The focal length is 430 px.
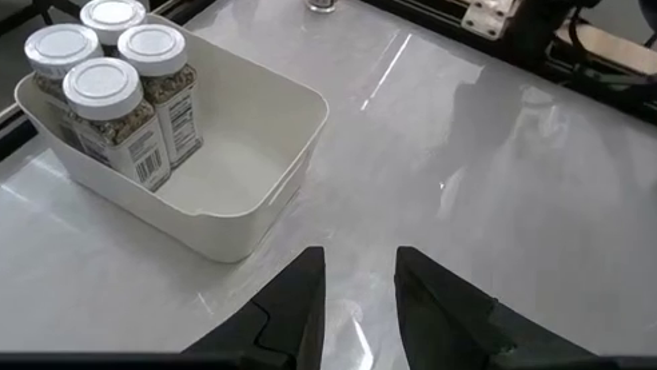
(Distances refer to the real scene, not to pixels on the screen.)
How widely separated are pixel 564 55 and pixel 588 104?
2.93 inches

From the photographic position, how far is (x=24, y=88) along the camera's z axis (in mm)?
291

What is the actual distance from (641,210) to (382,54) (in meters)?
0.317

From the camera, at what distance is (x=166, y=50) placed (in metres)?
0.288

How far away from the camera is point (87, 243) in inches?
12.50

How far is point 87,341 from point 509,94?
0.481m

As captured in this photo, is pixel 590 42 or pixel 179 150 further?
pixel 590 42

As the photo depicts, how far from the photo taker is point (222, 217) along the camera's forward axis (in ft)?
0.847

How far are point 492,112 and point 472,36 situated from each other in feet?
0.403

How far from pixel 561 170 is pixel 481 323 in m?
0.436

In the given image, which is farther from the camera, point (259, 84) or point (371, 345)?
point (259, 84)

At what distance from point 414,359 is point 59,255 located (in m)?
0.307

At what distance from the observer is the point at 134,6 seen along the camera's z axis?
31.1cm

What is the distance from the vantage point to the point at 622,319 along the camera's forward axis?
0.350m

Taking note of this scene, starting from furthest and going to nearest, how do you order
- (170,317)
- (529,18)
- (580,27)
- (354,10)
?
(580,27) > (354,10) > (529,18) > (170,317)

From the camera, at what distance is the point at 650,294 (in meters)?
0.370

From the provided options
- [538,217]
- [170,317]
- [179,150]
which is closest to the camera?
[170,317]

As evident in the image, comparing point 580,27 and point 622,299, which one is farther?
point 580,27

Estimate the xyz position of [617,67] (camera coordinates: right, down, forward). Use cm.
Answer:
(36.3, -14.7, 54.4)

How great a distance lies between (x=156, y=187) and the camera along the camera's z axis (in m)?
0.347

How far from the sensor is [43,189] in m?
0.338

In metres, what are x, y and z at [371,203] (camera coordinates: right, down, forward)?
(0.038, 0.017, 0.381)

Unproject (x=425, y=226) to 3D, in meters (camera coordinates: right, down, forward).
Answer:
(0.084, 0.036, 0.375)
